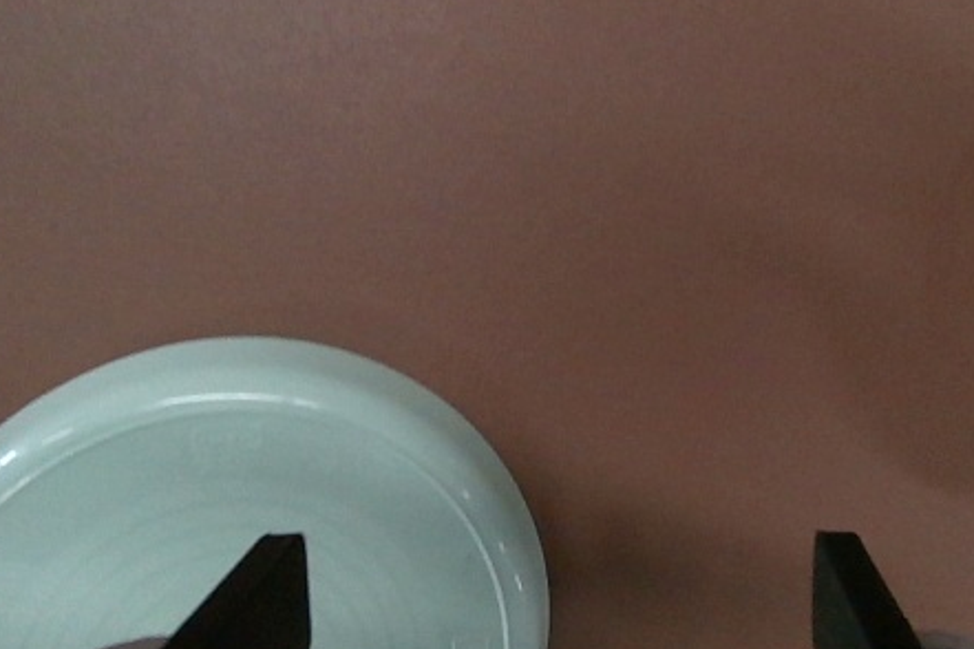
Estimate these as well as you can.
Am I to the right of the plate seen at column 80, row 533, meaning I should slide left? yes
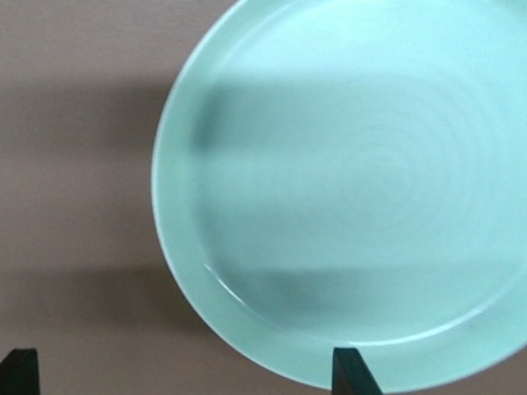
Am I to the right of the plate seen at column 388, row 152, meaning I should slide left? no
